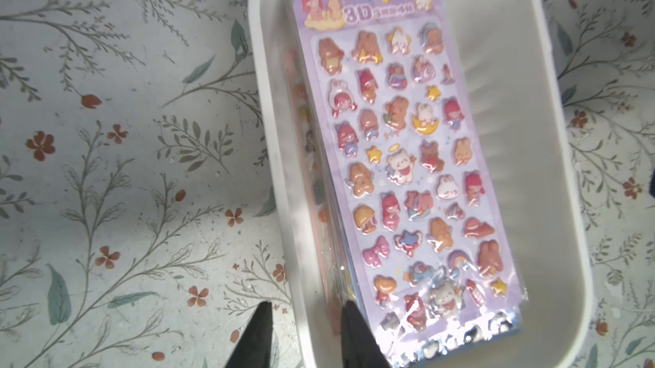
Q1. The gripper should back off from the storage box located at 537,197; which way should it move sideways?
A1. left

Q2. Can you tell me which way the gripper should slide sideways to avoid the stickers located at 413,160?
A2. left

